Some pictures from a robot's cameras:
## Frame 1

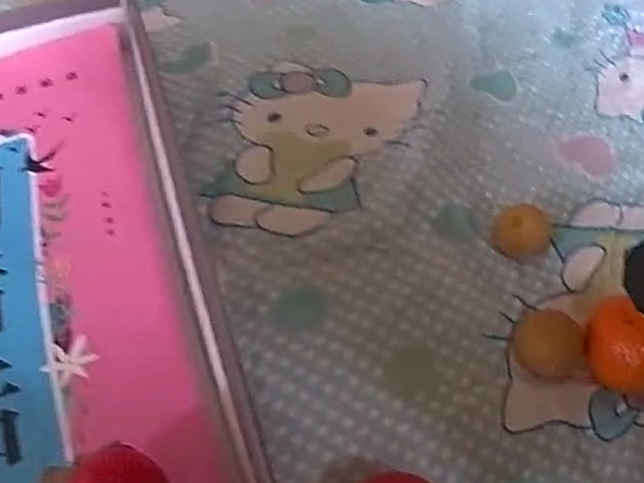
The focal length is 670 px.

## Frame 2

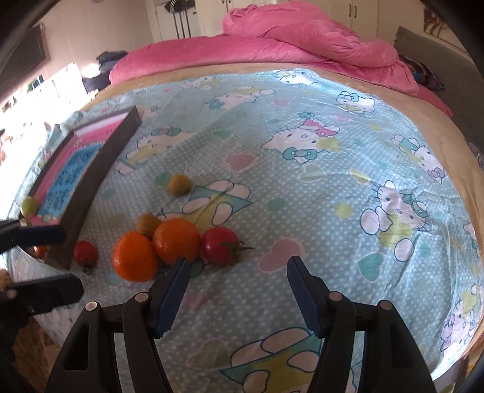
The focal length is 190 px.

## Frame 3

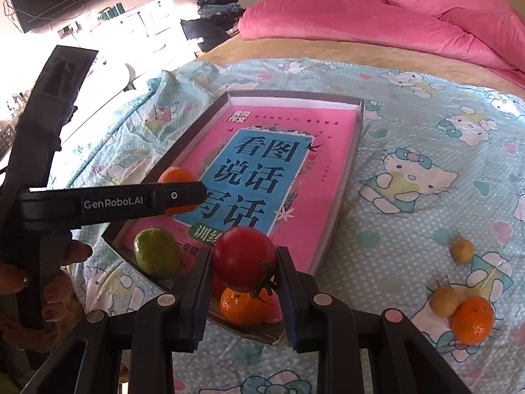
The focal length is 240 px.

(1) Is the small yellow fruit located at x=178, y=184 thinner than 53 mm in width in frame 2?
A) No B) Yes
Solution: B
